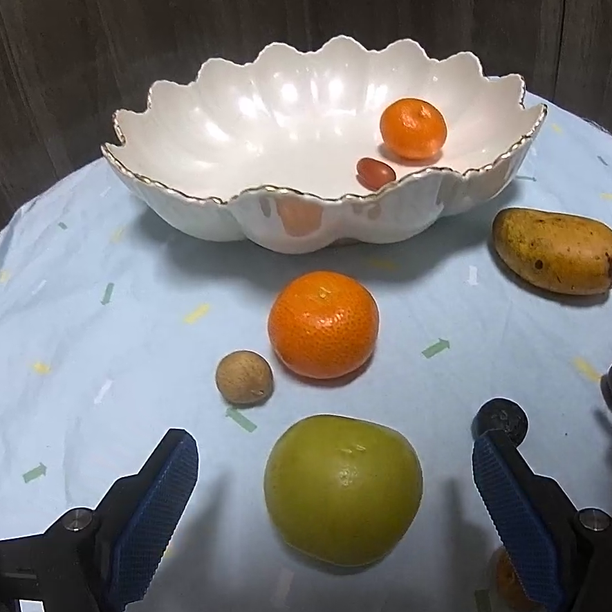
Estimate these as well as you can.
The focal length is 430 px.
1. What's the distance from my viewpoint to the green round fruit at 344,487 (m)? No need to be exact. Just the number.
0.10
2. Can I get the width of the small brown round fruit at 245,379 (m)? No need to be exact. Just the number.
0.02
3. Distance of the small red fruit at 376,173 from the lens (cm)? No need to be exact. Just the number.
25
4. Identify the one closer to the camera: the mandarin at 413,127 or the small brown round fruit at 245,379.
small brown round fruit
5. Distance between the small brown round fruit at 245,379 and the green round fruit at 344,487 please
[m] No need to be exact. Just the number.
0.07
